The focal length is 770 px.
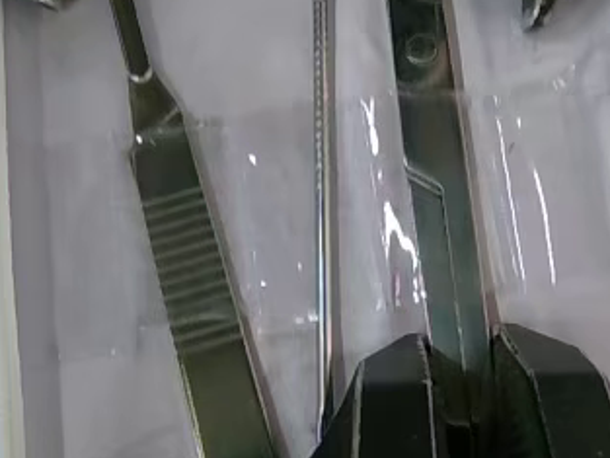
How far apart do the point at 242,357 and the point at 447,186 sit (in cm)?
3.7

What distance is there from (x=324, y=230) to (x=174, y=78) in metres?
0.032

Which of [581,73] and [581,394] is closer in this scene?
[581,394]

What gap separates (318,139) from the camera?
113mm

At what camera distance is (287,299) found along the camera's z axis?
10.6 cm

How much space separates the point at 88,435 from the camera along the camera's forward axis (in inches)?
3.99

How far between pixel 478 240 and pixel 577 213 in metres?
0.015

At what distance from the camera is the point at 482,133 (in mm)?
111

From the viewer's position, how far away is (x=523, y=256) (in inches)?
4.15

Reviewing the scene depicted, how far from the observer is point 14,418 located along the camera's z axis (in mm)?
101

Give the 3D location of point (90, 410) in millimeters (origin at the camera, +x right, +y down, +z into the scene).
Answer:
(-28, 24, 103)

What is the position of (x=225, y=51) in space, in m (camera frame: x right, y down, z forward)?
(-0.012, -0.026, 0.118)

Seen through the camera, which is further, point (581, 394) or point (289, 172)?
point (289, 172)

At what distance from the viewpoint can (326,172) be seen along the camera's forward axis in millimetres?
111

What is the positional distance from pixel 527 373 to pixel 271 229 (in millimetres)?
43

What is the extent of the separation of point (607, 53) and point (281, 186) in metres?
0.053

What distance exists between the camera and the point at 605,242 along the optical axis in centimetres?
10.6

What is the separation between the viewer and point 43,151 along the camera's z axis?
11.4 cm

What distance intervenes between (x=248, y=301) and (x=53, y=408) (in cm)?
2.9

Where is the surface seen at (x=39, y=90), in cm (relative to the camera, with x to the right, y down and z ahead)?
(-3.8, -2.0, 11.7)

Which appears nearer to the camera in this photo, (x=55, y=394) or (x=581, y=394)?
(x=581, y=394)
